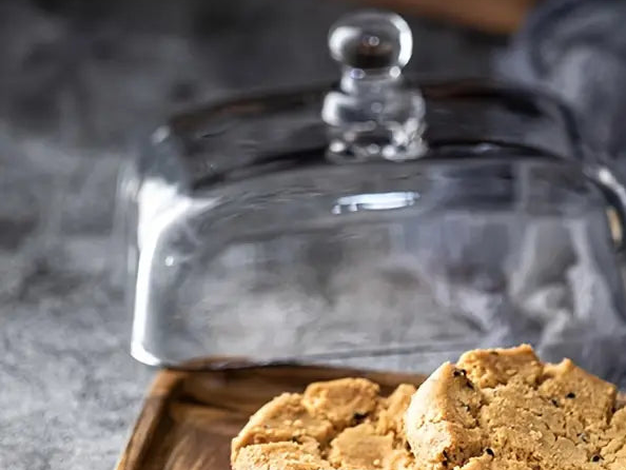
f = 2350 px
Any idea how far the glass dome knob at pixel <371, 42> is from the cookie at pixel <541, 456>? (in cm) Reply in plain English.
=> The distance is about 18.3 cm.
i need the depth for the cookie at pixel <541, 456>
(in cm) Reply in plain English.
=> The cookie at pixel <541, 456> sits about 69.3 cm away.
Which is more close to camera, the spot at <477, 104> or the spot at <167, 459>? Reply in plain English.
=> The spot at <167, 459>, by the look of it.
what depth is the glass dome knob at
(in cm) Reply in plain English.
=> It's roughly 80.4 cm from the lens.
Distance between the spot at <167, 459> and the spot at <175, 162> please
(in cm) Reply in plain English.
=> Roughly 13.6 cm in a straight line.
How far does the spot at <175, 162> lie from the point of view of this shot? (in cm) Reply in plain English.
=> 83.4 cm, roughly.
